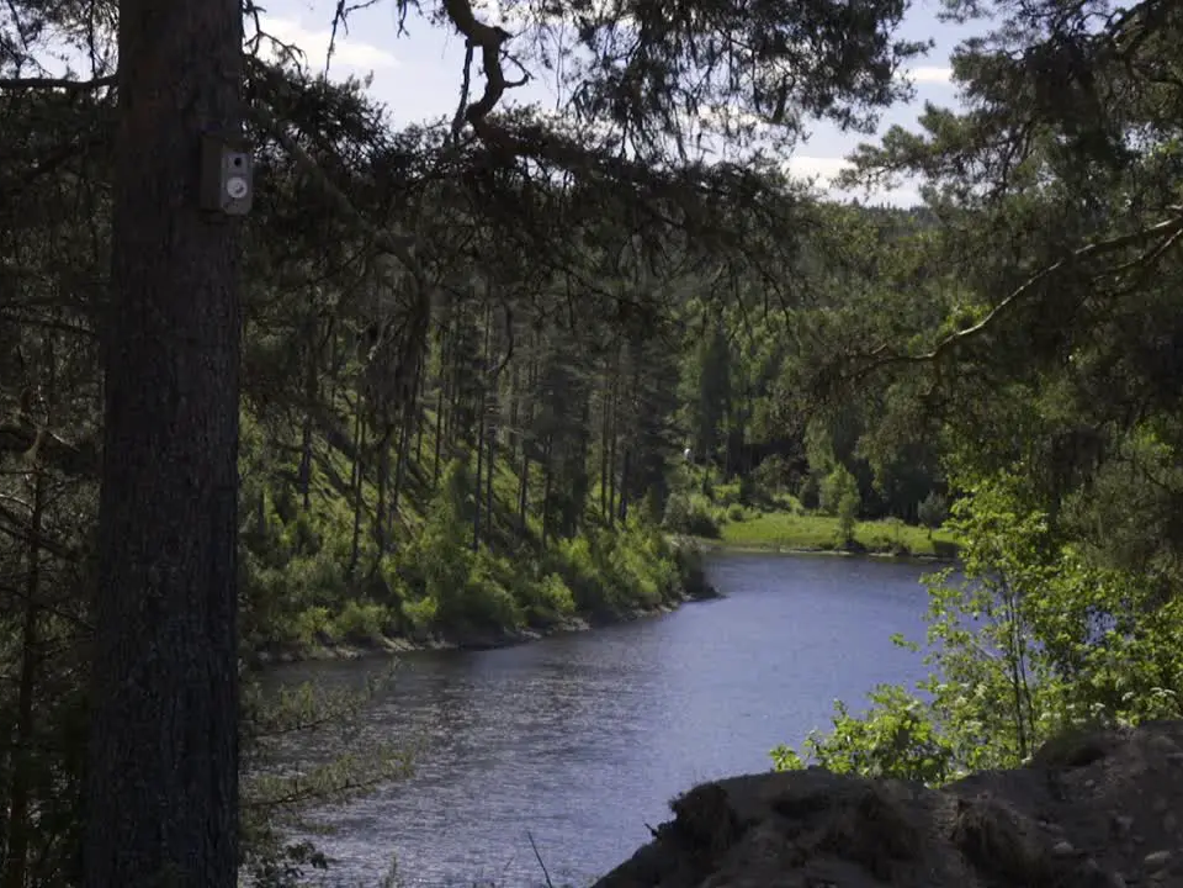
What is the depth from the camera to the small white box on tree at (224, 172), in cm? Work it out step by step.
Edge pixels: (227, 141), (227, 215)
Real size parallel to the image plane ≈ 23.9 cm
Size in pixels = 215 - 141 = 74 px
Focal length ≈ 1610 px
Depth = focal length × real size / size in pixels = 1610 × 23.9 / 74 = 520.0 cm
